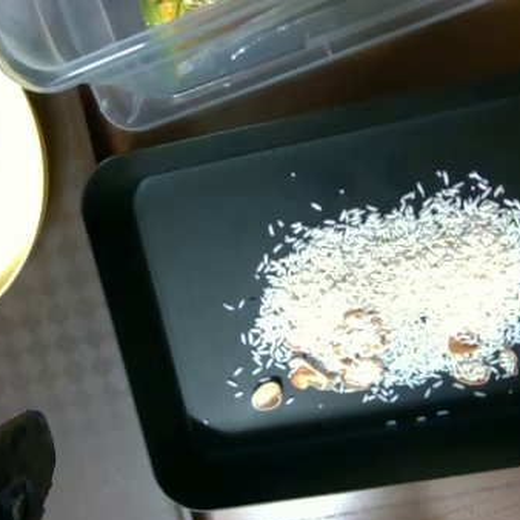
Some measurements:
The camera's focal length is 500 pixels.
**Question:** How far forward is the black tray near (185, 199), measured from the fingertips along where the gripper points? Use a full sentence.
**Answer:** In the gripper's forward direction, the gap from the tips to the black tray measures 19.0 cm.

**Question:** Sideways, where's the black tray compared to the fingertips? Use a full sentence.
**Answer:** The left/right gap between the gripper fingers and the black tray measures 5.9 cm to the left.

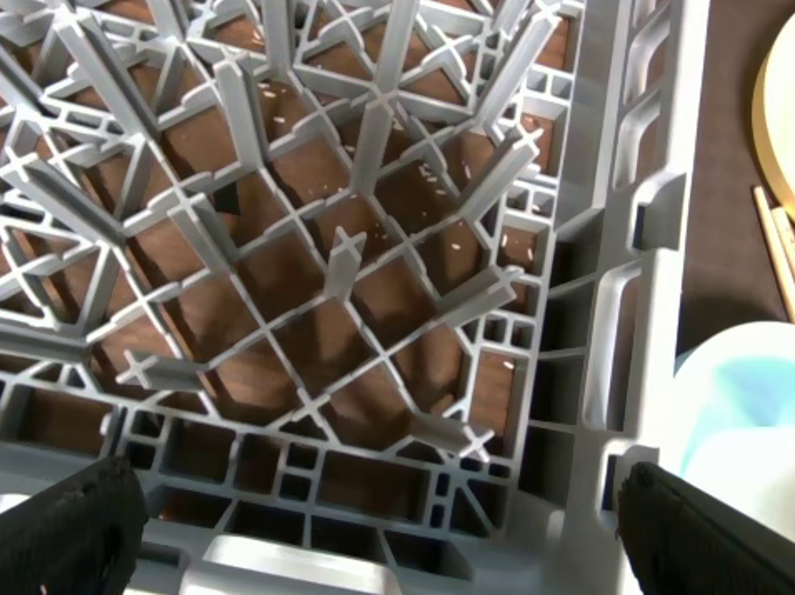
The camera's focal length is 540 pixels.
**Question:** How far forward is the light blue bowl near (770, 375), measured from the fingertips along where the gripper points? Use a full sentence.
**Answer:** In the gripper's forward direction, the gap from the tips to the light blue bowl measures 12.9 cm.

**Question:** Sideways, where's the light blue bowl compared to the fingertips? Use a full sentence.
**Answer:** The left/right gap between the gripper fingers and the light blue bowl measures 17.5 cm to the right.

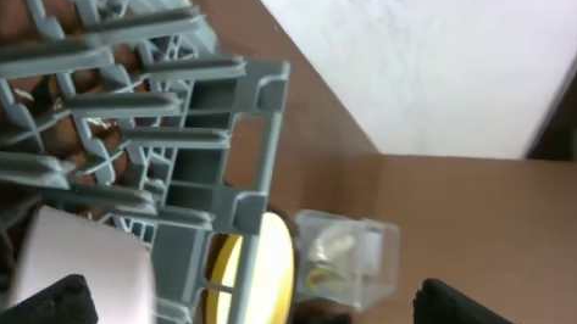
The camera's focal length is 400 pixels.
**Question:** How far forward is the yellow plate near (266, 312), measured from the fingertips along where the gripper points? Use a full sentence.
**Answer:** In the gripper's forward direction, the gap from the tips to the yellow plate measures 30.0 cm.

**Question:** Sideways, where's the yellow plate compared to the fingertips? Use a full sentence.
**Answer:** The left/right gap between the gripper fingers and the yellow plate measures 1.5 cm to the right.

